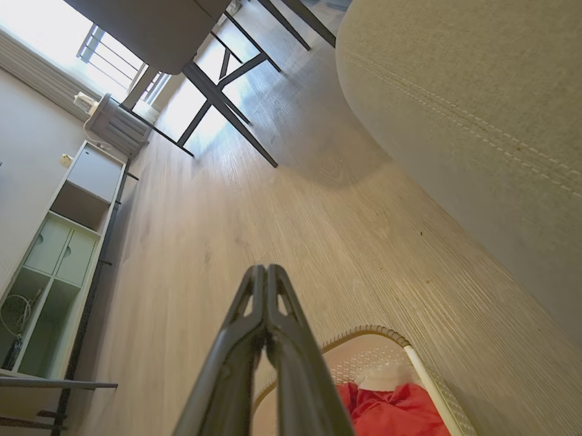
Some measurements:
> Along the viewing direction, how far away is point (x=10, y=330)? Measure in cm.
142.6 cm
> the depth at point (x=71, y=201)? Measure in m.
2.112 m
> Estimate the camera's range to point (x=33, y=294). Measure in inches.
60.9 in
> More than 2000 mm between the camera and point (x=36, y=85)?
Yes
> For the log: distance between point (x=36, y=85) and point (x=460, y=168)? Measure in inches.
164.0 in
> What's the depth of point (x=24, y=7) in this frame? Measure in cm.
278.6 cm
